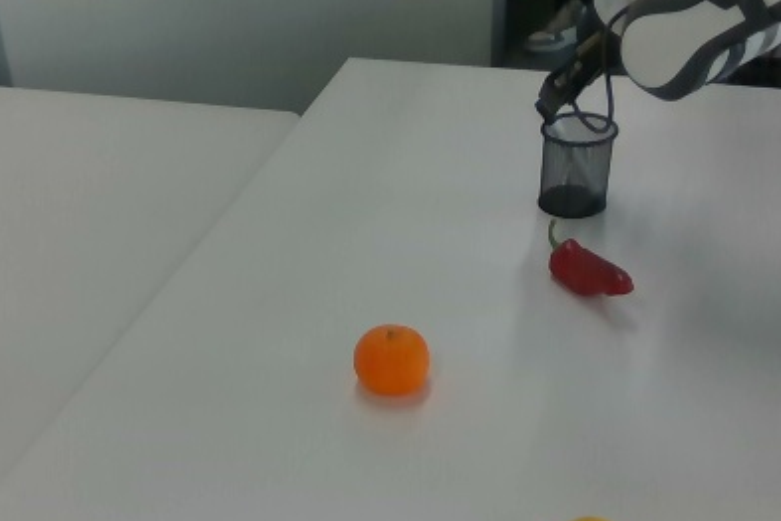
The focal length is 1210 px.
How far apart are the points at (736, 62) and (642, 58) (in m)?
0.09
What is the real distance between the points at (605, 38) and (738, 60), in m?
0.18
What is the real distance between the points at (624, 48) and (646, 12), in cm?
3.9
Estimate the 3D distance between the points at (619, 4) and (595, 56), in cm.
8.1
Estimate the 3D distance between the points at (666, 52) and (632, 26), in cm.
4.5
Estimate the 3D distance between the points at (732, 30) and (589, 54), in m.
0.27
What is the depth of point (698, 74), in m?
1.10
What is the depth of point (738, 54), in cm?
112.9
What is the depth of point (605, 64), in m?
1.31
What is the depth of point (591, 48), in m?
1.30
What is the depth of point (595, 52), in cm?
130.4
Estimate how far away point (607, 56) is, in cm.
130.0
